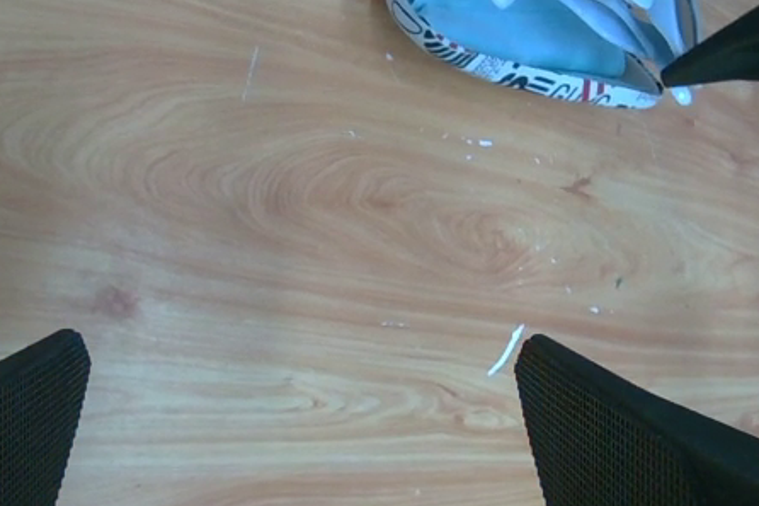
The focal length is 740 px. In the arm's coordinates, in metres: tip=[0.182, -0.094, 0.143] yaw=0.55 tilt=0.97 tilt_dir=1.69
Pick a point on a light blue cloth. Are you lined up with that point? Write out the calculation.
Light blue cloth: at (535, 34)
Where the gripper would land if it went straight down: (100, 295)
Offset right in the picture ≈ 0.173 m
Offset up in the picture ≈ 0.111 m
Picture right, in the arm's axes = (cos(yaw), sin(yaw)) = (cos(0.55), sin(0.55)) = (0.853, 0.523)
Picture up, in the arm's axes = (-sin(yaw), cos(yaw)) = (-0.523, 0.853)
Move = offset right · picture right + offset up · picture up = 0.173 · (0.853, 0.523) + 0.111 · (-0.523, 0.853) = (0.090, 0.185) m
New position = tip + move = (0.182, -0.094) + (0.090, 0.185) = (0.272, 0.091) m
Length of the move = √(0.090² + 0.185²) = 0.206 m
Lined up (within 0.02 m)? 0.206 ≥ 0.02, so no
